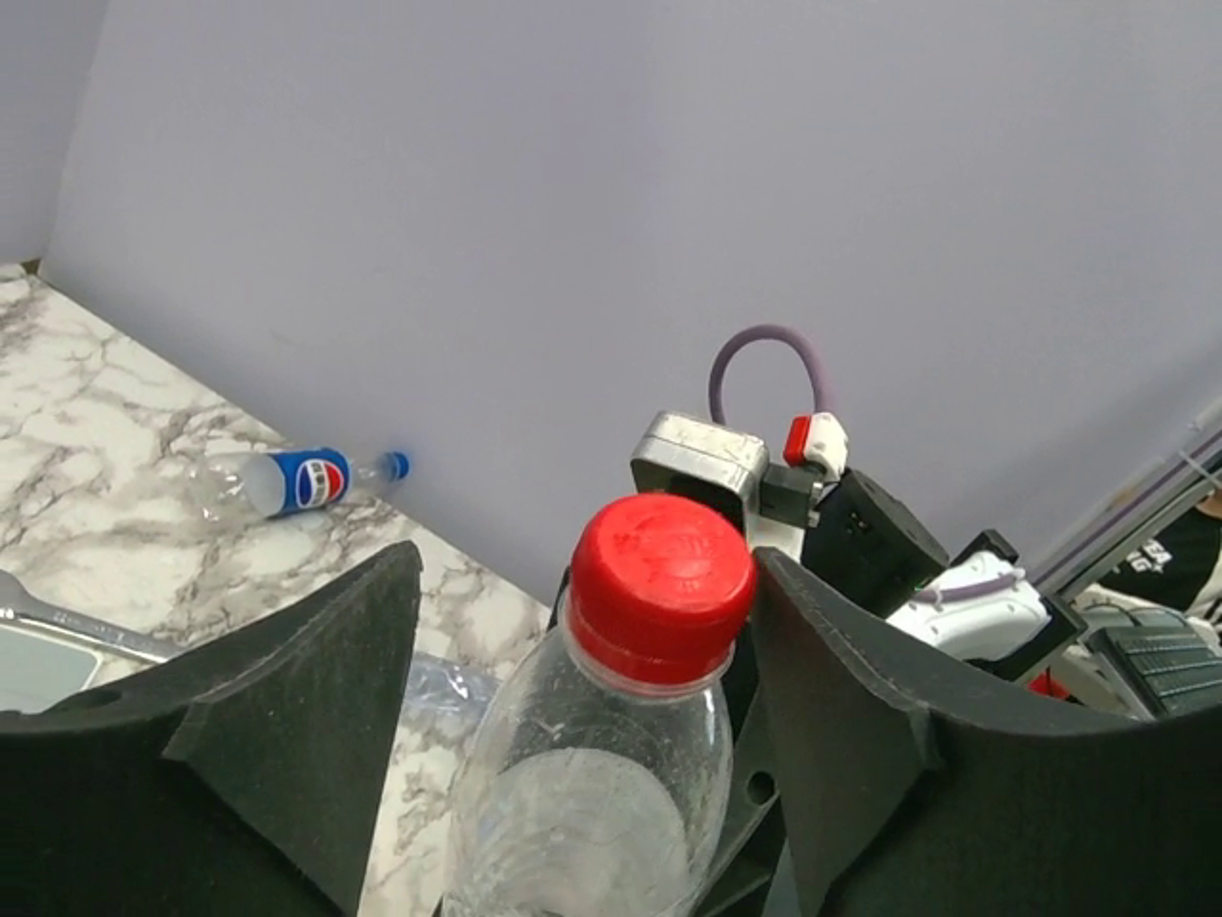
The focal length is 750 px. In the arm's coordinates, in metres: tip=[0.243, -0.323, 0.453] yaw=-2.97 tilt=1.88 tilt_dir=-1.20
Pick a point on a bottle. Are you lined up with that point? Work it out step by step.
Bottle: at (592, 788)
Where the gripper would land if it went straight down: (583, 562)
Gap right in the image: about 0.018 m
Gap up in the image: about -0.029 m
Image right, in the arm's axes = (cos(yaw), sin(yaw)) = (cos(-2.97), sin(-2.97)) = (-0.985, -0.171)
Image up, in the arm's axes = (-sin(yaw), cos(yaw)) = (0.171, -0.985)
Move = gap right * image right + gap up * image up = 0.018 * (-0.985, -0.171) + (-0.029) * (0.171, -0.985) = (-0.023, 0.025) m
Goal = tip + move = (0.243, -0.323) + (-0.023, 0.025) = (0.220, -0.298) m
Length of the move = sqrt((-0.023)^2 + 0.025^2) = 0.034 m
Lined up (within 0.02 m)? 0.034 >= 0.02, so no
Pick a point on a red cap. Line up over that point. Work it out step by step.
Red cap: at (663, 572)
Where the gripper would land if it went straight down: (583, 562)
Gap right in the image: about 0.006 m
Gap up in the image: about -0.020 m
Image right, in the arm's axes = (cos(yaw), sin(yaw)) = (cos(-2.97), sin(-2.97)) = (-0.985, -0.171)
Image up, in the arm's axes = (-sin(yaw), cos(yaw)) = (0.171, -0.985)
Move = gap right * image right + gap up * image up = 0.006 * (-0.985, -0.171) + (-0.020) * (0.171, -0.985) = (-0.009, 0.019) m
Goal = tip + move = (0.243, -0.323) + (-0.009, 0.019) = (0.234, -0.304) m
Length of the move = sqrt((-0.009)^2 + 0.019^2) = 0.021 m
Already lined up (within 0.02 m)? 0.021 >= 0.02, so no
